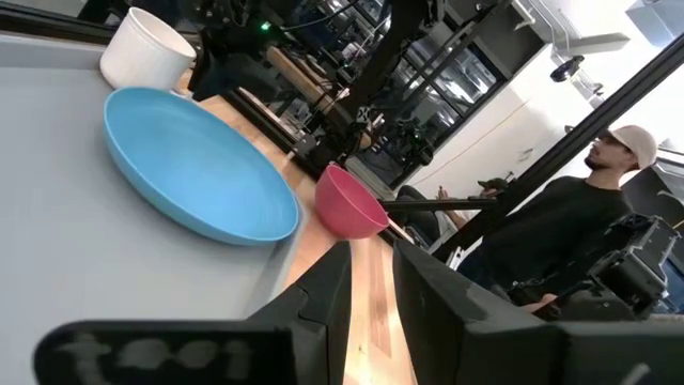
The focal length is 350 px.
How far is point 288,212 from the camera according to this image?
482 mm

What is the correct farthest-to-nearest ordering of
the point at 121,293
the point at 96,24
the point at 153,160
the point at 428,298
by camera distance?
the point at 96,24 → the point at 153,160 → the point at 121,293 → the point at 428,298

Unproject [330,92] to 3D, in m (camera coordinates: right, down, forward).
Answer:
(-0.084, -0.609, 2.053)

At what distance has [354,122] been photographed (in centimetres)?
70.3

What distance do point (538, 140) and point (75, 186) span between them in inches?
170.84

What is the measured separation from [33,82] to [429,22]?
55.1 centimetres

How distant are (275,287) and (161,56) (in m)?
0.320

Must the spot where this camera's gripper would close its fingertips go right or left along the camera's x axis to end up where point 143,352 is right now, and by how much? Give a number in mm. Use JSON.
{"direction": "left", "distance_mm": 31}

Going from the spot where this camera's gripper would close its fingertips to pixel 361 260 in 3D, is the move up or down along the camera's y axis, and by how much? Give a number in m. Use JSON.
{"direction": "down", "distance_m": 0.102}

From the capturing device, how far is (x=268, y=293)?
0.340 m

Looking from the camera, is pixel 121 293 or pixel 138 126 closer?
pixel 121 293

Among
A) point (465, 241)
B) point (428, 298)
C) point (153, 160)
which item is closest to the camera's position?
point (428, 298)

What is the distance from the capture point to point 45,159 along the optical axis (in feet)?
1.008

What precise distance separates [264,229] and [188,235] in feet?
0.335

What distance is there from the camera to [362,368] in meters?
0.400

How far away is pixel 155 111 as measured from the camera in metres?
0.442

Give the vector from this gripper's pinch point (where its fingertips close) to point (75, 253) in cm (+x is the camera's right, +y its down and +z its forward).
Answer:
(-21.7, 2.6, 15.3)

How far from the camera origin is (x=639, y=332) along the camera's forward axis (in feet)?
0.118

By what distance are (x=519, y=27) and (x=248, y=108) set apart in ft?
13.429

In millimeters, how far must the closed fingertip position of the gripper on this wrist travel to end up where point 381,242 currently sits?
706

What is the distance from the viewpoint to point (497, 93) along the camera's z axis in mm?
3850

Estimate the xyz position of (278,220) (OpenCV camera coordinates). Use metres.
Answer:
(-0.089, 0.034, 0.466)

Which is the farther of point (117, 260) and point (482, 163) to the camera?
point (482, 163)

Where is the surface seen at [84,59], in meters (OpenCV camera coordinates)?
(-0.333, -0.174, 0.439)

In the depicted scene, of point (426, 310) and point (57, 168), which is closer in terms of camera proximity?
point (426, 310)

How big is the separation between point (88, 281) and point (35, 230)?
0.056 m

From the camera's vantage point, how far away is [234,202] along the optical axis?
459 mm
